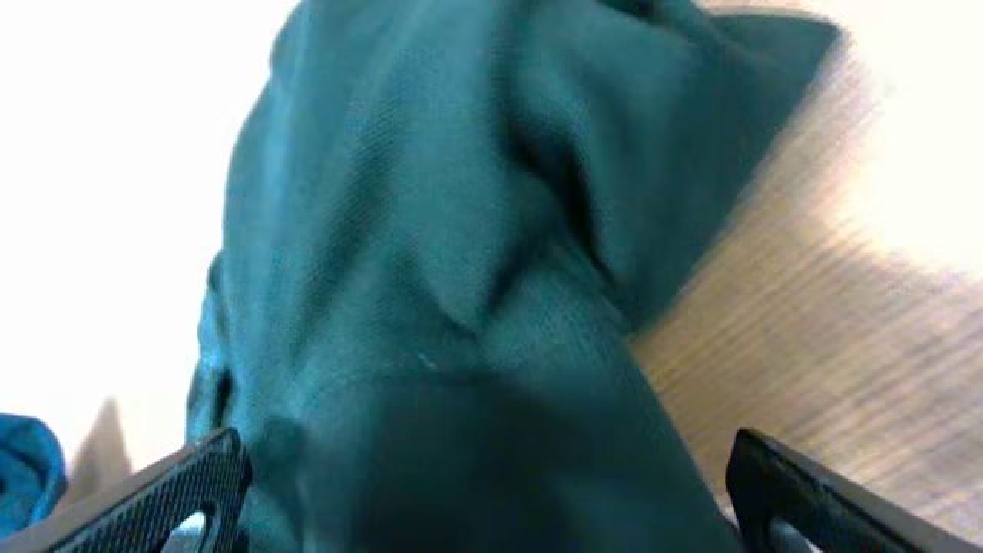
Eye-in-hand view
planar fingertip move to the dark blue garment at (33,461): 28.1 cm to the left, then 16.3 cm down
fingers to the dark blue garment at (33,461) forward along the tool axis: 15.1 cm
